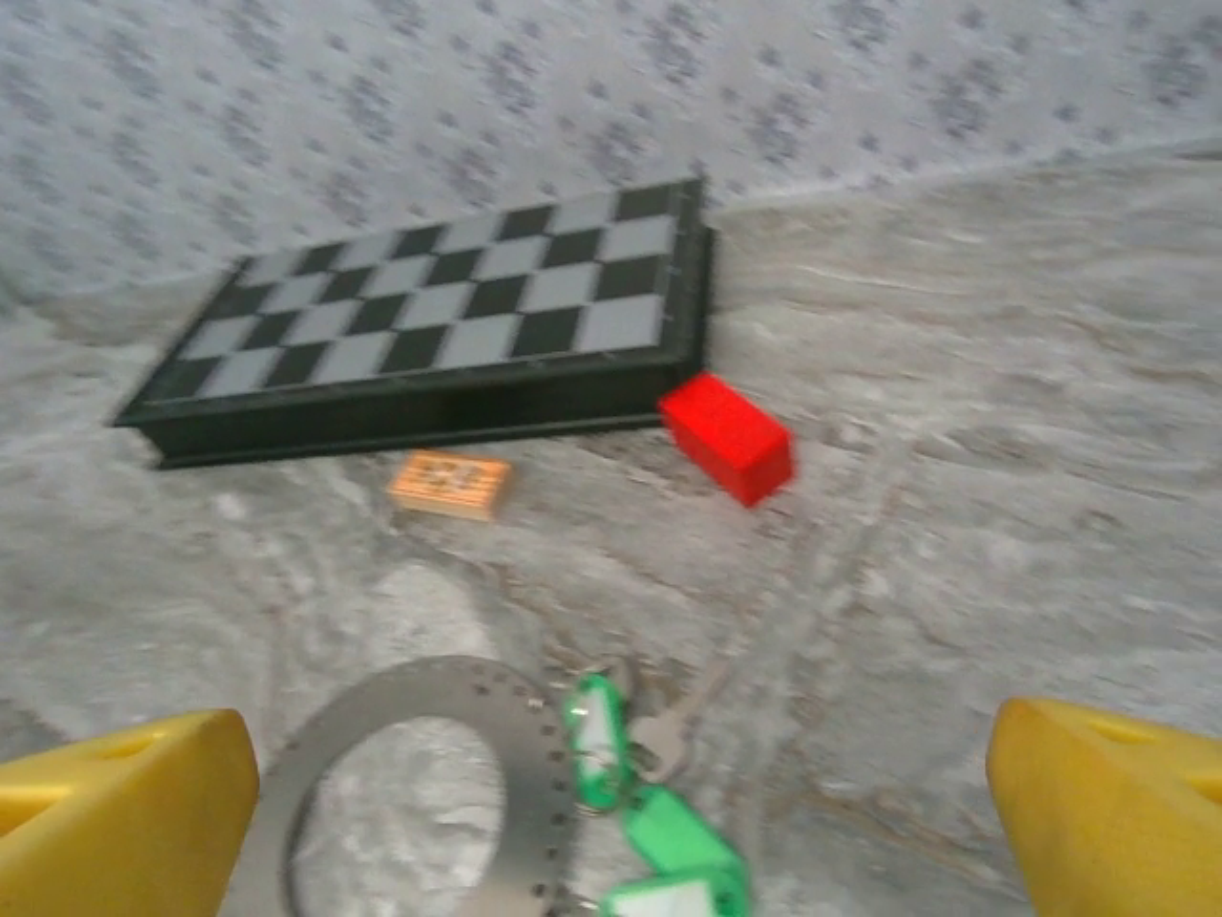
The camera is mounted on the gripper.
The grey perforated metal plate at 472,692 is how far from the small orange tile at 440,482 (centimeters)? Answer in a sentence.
The segment joining the small orange tile at 440,482 and the grey perforated metal plate at 472,692 has a length of 11.4 centimeters.

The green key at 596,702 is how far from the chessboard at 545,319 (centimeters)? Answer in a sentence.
The segment joining the chessboard at 545,319 and the green key at 596,702 has a length of 20.7 centimeters.

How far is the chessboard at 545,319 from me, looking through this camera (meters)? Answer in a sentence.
Seen from the camera, the chessboard at 545,319 lies at a depth of 0.401 meters.

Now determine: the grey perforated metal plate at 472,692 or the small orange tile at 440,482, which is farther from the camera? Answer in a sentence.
As for the grey perforated metal plate at 472,692 and the small orange tile at 440,482, the farther away is the small orange tile.

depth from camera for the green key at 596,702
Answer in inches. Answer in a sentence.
The green key at 596,702 sits 11.1 inches from the camera.

